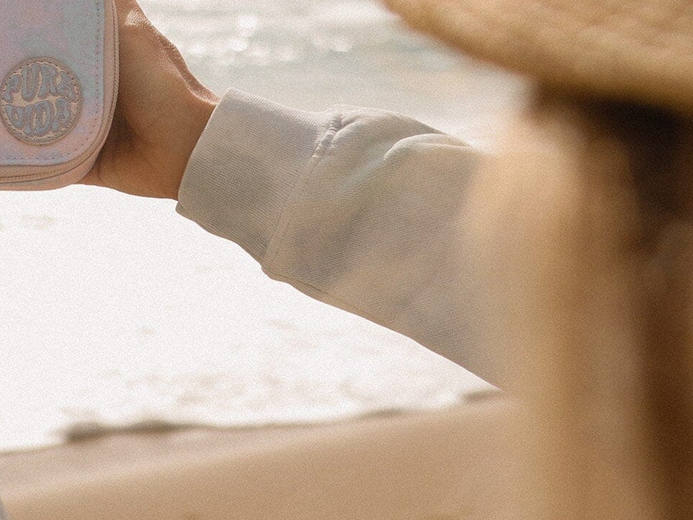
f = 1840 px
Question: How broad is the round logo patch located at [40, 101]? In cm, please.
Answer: 4.7

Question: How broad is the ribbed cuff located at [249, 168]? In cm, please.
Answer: 8.1

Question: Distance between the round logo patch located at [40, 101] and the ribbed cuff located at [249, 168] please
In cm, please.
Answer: 13.3

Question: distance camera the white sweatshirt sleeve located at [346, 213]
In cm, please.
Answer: 99.4

